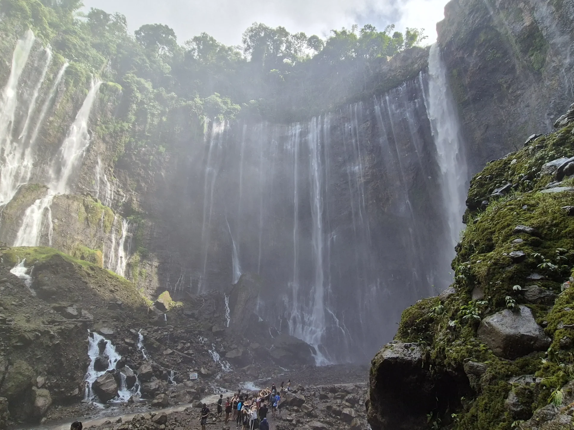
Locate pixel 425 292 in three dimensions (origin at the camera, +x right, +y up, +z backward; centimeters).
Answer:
(1127, -633, -2863)

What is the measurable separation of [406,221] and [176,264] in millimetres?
19967

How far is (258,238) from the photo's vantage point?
3464cm

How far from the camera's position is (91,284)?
62.1 ft

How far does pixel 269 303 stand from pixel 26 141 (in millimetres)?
22789

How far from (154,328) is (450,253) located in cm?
2171

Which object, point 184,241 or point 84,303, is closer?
point 84,303

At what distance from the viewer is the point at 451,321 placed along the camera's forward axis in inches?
169

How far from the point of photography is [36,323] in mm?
13951

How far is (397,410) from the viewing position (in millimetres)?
4600

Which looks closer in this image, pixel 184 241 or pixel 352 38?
pixel 184 241

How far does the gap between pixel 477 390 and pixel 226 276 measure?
29494mm

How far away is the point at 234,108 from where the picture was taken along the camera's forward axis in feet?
128

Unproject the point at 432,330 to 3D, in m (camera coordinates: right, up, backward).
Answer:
(1.97, -1.56, -4.76)

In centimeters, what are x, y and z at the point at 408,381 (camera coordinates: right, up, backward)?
(155, -214, -449)

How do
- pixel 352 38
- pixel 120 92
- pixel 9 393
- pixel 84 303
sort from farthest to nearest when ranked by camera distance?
pixel 352 38 → pixel 120 92 → pixel 84 303 → pixel 9 393

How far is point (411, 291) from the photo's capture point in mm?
29457

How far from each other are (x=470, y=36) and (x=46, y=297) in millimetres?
32262

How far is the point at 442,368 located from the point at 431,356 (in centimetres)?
23

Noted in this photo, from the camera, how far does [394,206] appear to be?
3003 centimetres

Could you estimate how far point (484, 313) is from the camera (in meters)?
3.99

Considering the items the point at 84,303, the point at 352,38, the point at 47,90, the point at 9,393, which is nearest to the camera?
the point at 9,393

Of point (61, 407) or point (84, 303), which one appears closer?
point (61, 407)
